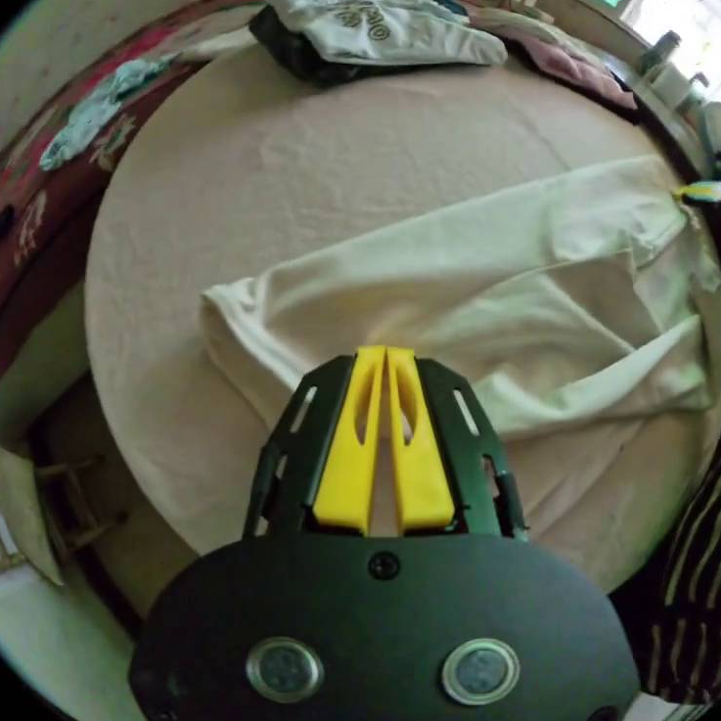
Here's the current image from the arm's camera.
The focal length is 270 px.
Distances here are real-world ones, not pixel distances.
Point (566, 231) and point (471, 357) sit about 16.9 centimeters from each other.
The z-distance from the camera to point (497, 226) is 19.3 centimeters.
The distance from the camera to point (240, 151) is 20.1 centimeters.
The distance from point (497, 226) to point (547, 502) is 23.1 centimeters.
